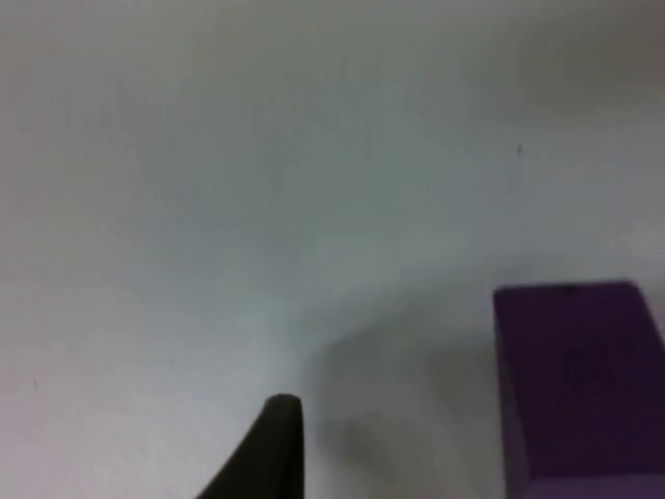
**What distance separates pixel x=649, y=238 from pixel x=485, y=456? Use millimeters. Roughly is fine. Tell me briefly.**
Roughly 58 millimetres in a straight line.

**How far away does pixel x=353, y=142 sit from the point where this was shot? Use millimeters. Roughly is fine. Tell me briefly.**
Somewhere near 139 millimetres.

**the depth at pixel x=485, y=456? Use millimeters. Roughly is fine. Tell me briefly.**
Roughly 136 millimetres.

